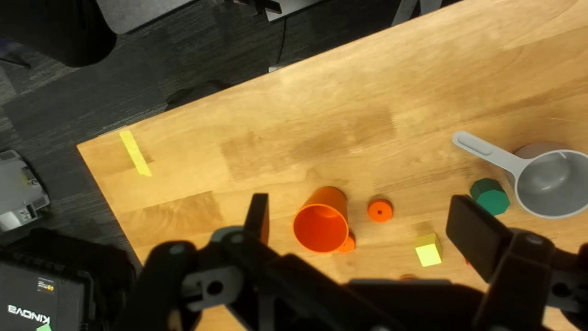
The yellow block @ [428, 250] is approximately 3.6 cm in width.
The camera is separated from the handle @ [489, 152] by 39.5 cm.
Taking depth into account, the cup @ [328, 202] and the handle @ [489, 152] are 20.2 cm apart.
